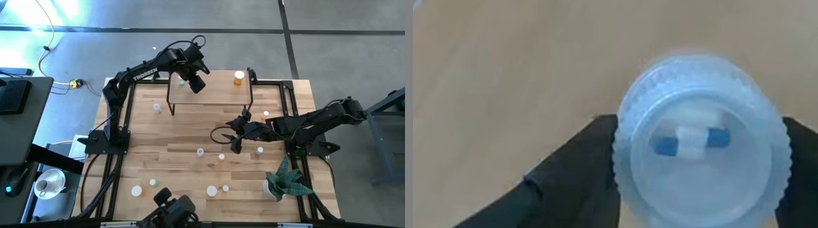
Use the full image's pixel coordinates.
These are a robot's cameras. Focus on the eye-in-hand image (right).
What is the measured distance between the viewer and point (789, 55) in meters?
0.145

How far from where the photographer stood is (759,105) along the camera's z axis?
85 millimetres

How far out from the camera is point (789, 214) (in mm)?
92

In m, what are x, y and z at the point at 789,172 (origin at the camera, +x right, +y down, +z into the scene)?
(0.030, 0.010, 0.088)

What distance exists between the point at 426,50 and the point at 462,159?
0.115ft

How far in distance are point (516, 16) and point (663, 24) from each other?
45 mm

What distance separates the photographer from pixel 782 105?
146mm

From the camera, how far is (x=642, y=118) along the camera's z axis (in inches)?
3.40

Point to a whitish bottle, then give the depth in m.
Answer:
(700, 149), 0.087 m

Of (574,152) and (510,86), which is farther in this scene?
(510,86)

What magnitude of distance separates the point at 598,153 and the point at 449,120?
0.085 meters

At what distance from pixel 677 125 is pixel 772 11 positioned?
7.5cm

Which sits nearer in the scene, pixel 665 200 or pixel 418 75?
pixel 665 200

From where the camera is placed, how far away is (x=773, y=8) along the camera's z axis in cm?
14.5

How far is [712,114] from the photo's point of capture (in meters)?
0.086

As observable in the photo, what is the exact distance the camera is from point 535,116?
0.508 feet

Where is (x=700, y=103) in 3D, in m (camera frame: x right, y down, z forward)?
(0.014, -0.002, 0.085)
